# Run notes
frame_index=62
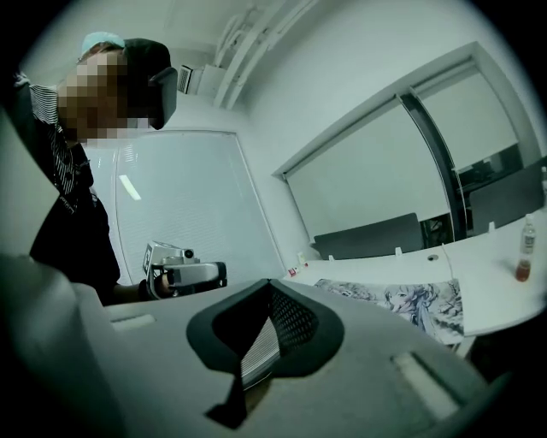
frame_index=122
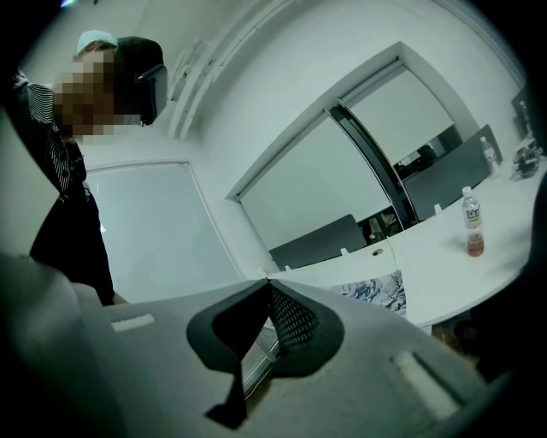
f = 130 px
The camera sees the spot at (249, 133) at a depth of 42 inches.
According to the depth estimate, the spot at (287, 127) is 34 inches from the camera.
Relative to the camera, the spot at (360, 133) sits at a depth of 30 inches.
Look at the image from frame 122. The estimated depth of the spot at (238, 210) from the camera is 59 inches.
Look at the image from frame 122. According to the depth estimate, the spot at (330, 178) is 36 inches from the camera.
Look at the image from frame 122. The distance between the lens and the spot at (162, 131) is 46 inches.
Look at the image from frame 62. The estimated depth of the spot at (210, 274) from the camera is 6 inches.
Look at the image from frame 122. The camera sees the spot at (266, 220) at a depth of 54 inches.
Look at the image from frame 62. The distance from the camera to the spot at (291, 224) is 54 inches.
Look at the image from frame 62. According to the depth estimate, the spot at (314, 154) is 44 inches from the camera.
